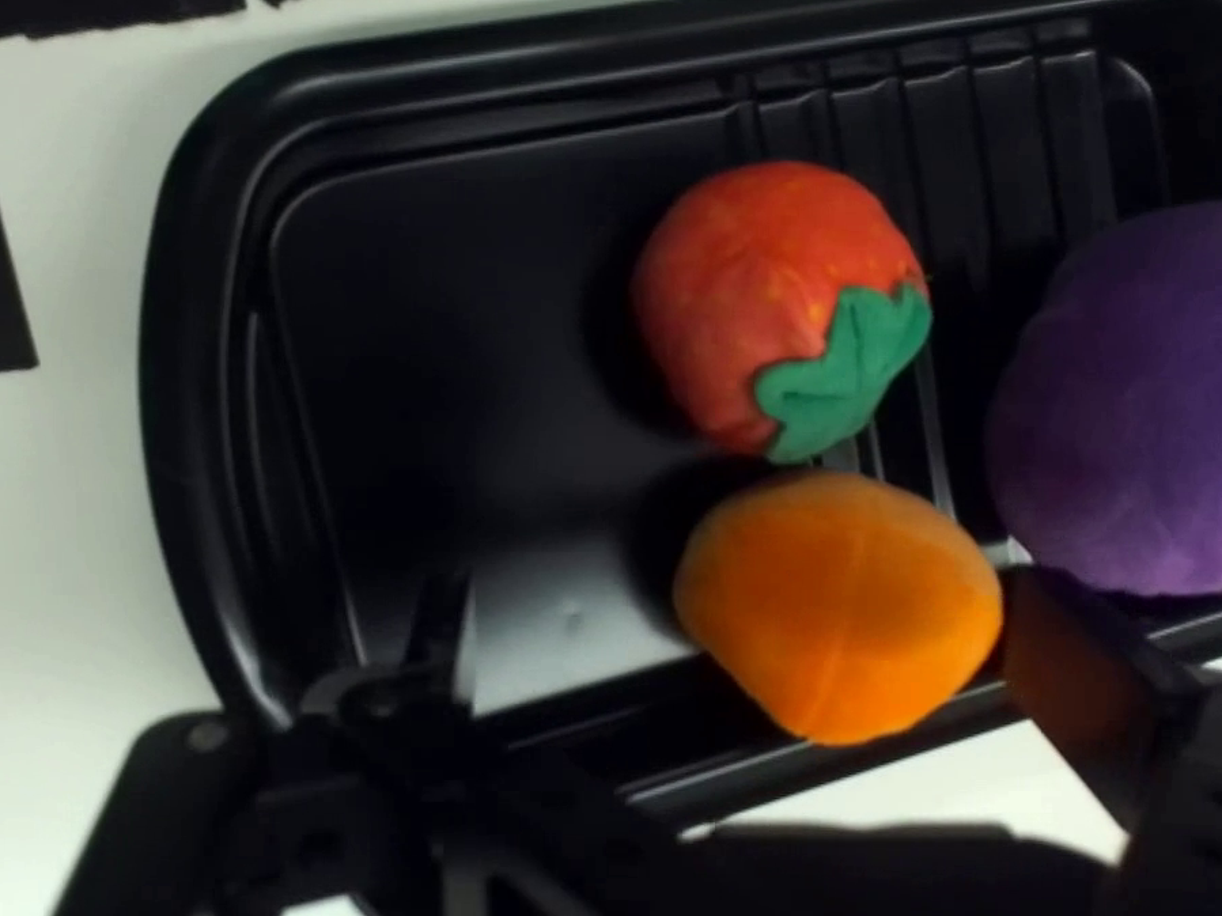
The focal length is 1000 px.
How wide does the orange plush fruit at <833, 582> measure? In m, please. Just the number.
0.053
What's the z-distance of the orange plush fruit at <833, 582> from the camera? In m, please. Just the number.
0.179
